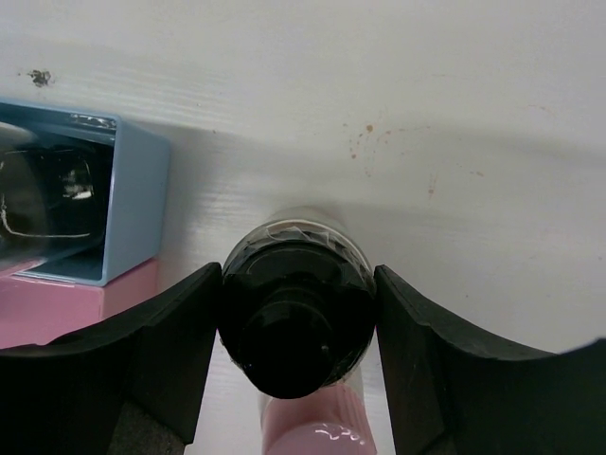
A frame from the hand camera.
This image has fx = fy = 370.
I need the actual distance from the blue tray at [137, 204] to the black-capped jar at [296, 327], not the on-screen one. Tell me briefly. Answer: approx 12.2 cm
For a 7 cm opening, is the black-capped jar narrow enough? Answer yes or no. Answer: yes
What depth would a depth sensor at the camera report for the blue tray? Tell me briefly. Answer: Depth: 18.3 cm.
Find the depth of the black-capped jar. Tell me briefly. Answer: Depth: 10.1 cm.
